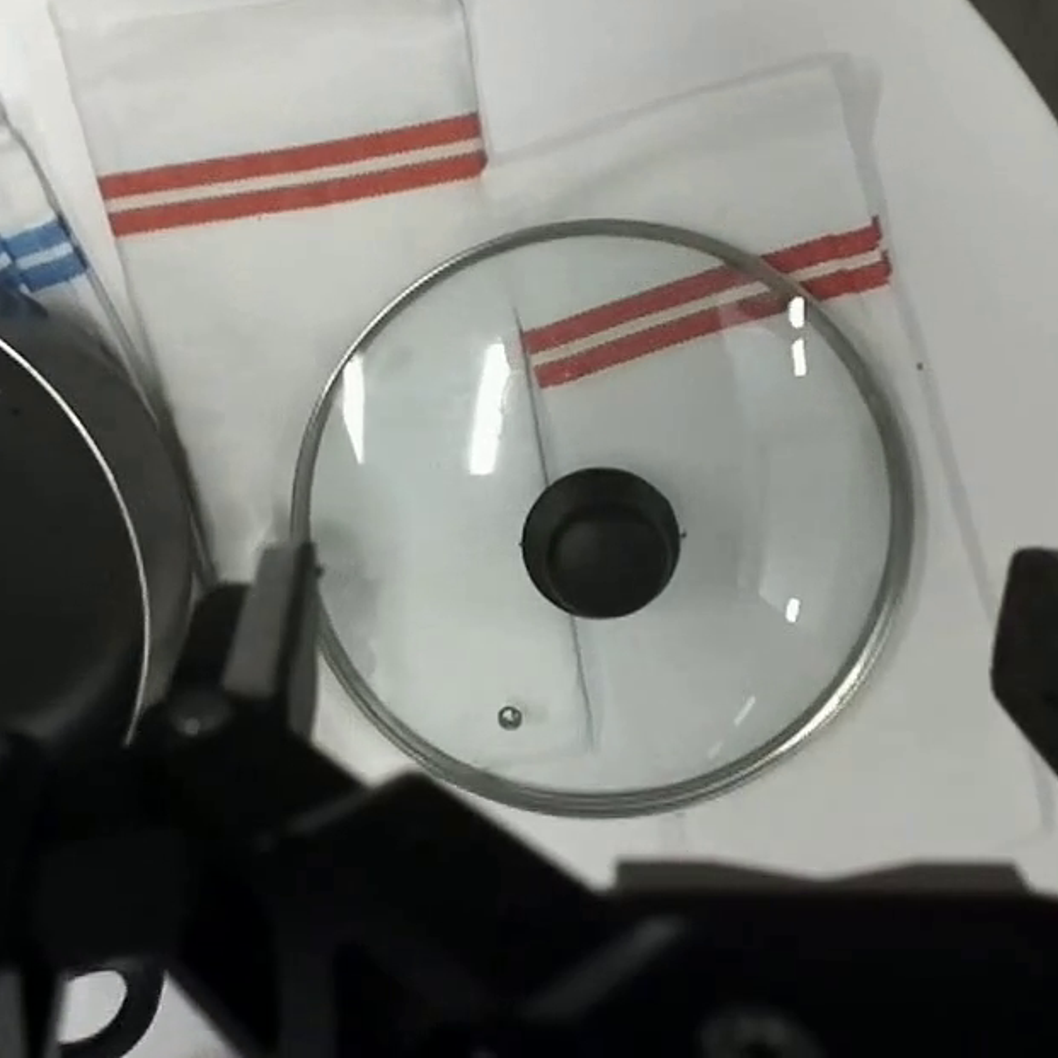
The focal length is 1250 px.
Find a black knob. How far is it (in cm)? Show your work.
Pixel: (600, 532)
Opposite edges: (522, 543), (678, 543)
Size in pixels = 678 - 522 = 156 px
Actual size ≈ 5.9 cm
Distance = focal length × actual size / size in pixels = 1250 × 5.9 / 156 = 47.3 cm
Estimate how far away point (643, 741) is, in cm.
52.2
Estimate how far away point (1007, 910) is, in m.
0.10
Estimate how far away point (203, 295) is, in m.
0.50
